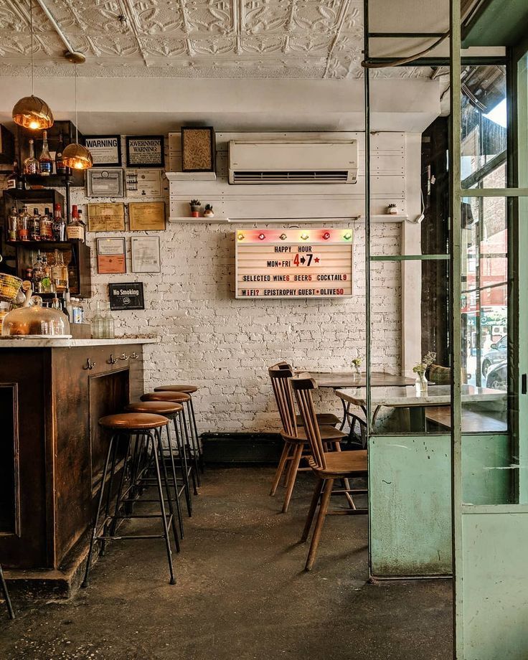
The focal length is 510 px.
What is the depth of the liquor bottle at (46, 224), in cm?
463.3
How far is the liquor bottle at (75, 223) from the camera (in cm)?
469.5
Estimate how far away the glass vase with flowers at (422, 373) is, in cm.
290.0
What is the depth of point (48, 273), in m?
4.445
